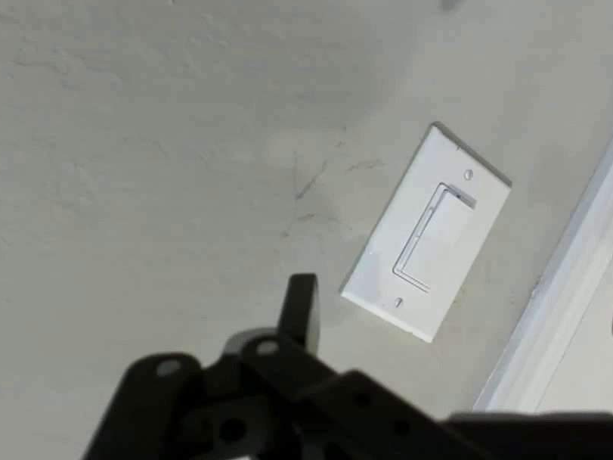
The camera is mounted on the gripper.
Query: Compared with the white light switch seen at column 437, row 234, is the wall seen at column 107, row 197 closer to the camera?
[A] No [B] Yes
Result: B
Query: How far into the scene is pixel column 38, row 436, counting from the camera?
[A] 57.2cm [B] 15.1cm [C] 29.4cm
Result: C
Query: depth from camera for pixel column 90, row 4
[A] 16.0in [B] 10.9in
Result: B
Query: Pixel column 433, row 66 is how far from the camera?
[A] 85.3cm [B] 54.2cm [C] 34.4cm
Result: C
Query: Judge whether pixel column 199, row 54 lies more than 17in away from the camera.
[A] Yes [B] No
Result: B
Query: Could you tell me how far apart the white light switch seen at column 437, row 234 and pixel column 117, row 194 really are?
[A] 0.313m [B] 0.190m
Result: B
